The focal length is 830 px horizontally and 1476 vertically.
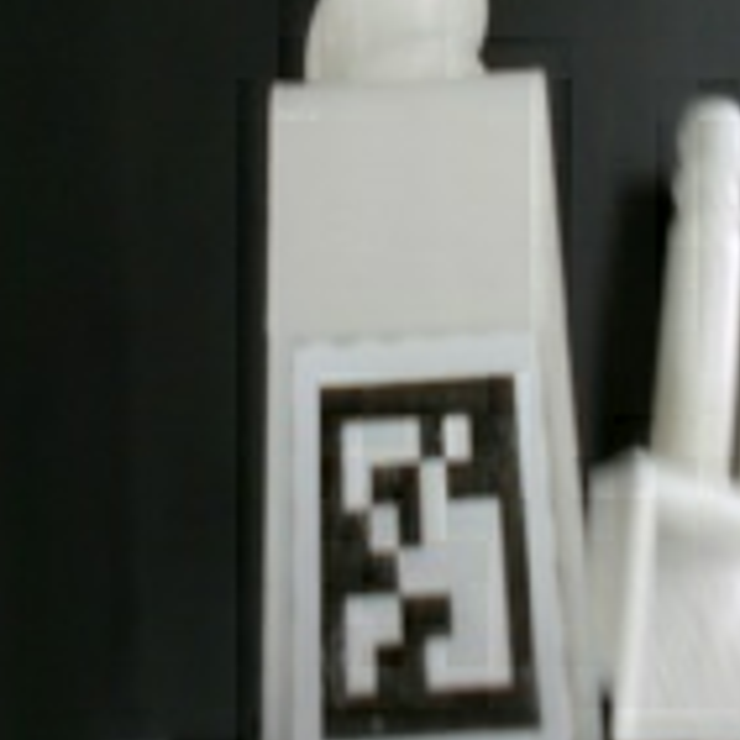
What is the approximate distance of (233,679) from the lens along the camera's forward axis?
0.176 meters

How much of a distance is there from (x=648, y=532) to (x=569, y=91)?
0.064 metres

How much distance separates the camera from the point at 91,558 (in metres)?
0.177

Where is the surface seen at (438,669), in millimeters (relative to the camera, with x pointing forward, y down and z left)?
(71, 14, -6)

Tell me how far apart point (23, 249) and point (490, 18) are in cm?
10.8

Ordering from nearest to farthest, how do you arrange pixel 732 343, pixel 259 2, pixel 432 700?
pixel 432 700 < pixel 732 343 < pixel 259 2

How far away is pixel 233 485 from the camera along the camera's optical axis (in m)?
0.179

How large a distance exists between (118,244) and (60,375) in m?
0.020

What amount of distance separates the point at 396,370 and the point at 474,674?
0.056ft

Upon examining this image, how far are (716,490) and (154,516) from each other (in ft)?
0.370

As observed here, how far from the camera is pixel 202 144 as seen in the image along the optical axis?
18.5cm

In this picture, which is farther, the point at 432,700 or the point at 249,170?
the point at 249,170

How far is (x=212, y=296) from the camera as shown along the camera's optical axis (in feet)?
0.597

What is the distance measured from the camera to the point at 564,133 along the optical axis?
0.614 feet

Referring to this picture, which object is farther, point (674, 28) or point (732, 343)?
point (674, 28)

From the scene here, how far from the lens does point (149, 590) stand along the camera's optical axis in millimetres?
177

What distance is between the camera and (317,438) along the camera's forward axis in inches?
2.98

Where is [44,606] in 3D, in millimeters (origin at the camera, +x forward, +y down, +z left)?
(176, 28, 69)

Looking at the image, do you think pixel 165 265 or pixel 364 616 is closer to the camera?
pixel 364 616

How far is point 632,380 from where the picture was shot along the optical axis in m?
0.183

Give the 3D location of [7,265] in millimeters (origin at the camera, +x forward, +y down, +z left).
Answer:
(181, -13, 79)

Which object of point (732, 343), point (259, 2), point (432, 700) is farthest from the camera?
point (259, 2)

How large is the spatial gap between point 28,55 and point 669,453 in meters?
0.146
